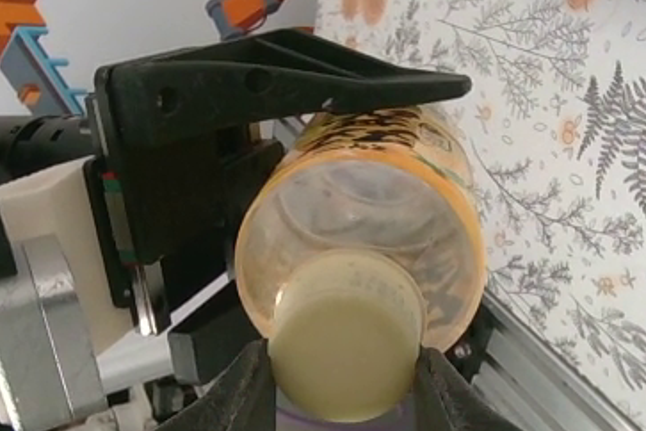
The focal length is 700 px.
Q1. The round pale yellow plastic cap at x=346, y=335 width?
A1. 3cm

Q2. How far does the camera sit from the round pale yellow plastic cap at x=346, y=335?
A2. 14cm

